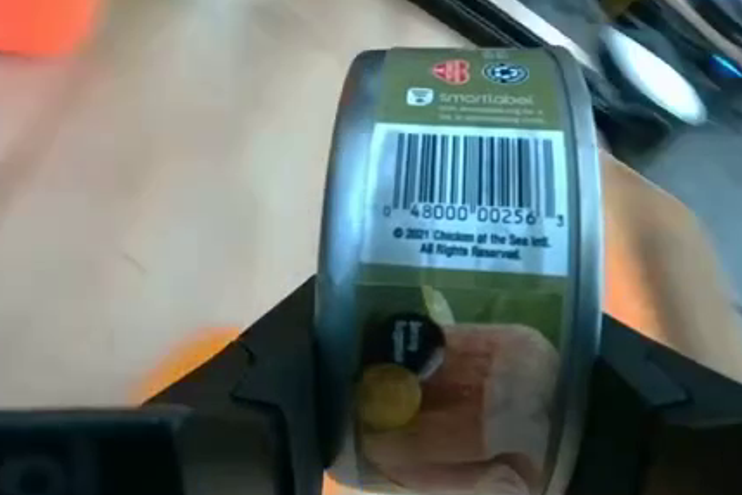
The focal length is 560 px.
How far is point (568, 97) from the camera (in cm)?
8.3
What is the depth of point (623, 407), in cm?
6.3
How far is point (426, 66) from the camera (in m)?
0.089
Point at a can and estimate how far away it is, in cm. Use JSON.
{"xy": [457, 317], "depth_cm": 7.2}
